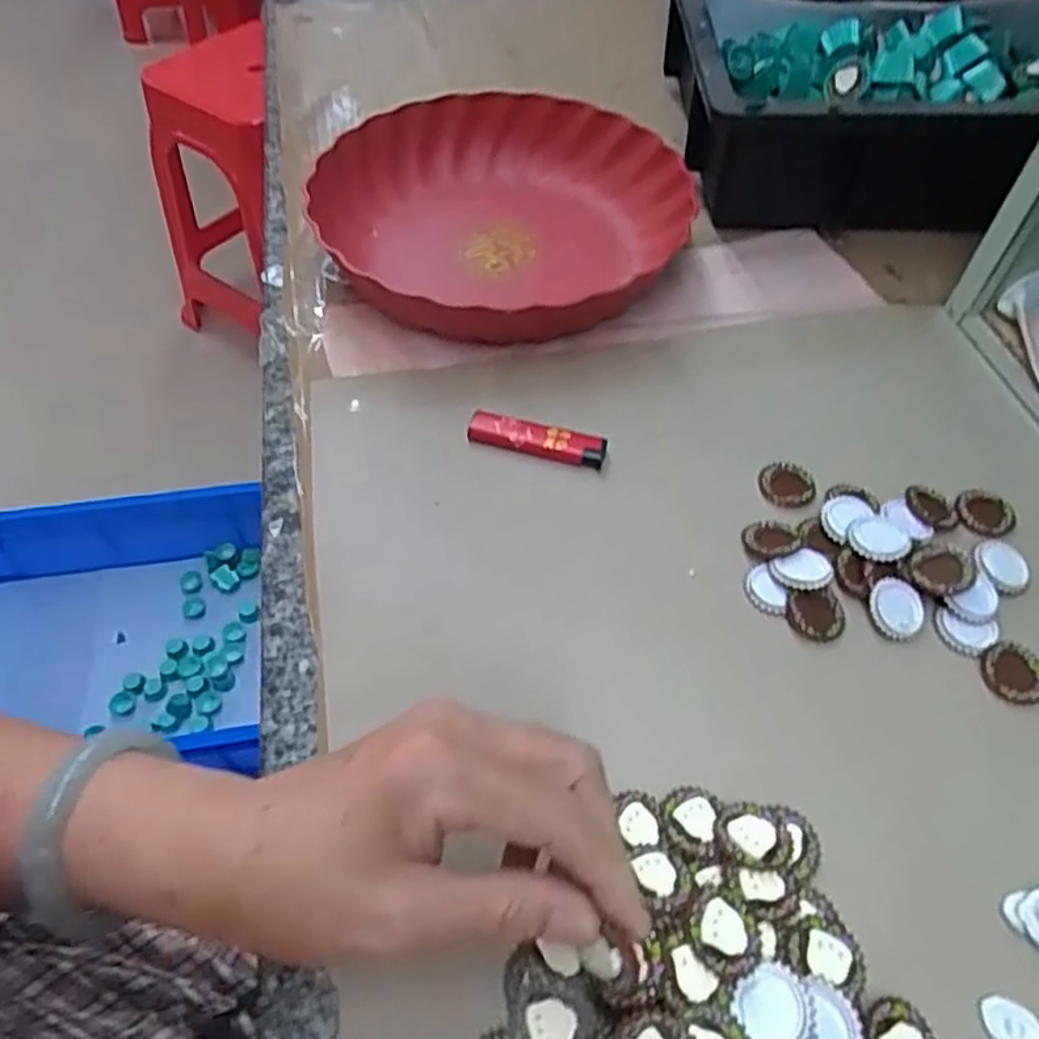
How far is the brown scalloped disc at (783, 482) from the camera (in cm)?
40.9
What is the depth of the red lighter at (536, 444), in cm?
41.8
